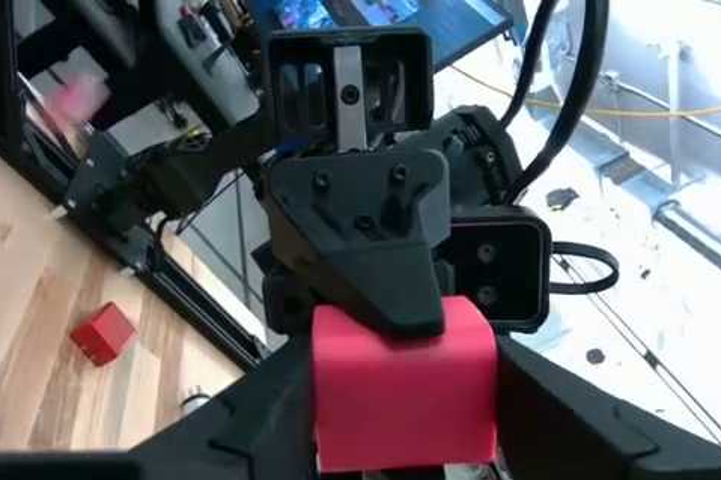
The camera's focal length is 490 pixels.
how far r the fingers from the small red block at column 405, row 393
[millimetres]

17 mm

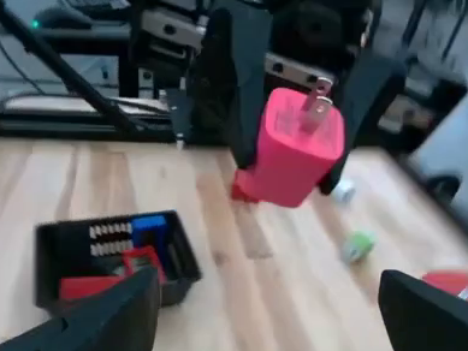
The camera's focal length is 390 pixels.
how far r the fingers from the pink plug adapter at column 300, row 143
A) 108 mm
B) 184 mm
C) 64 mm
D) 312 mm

C)

